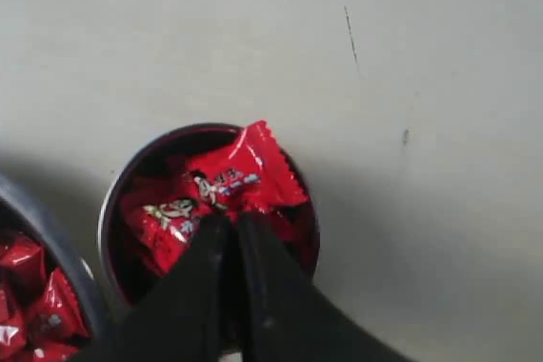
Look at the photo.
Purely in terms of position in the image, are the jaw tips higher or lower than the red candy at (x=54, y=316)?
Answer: higher
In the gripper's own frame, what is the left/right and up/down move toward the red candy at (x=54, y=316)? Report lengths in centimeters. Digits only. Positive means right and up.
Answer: (-7.1, -6.6)
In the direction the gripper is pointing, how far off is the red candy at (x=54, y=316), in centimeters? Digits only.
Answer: 4.8
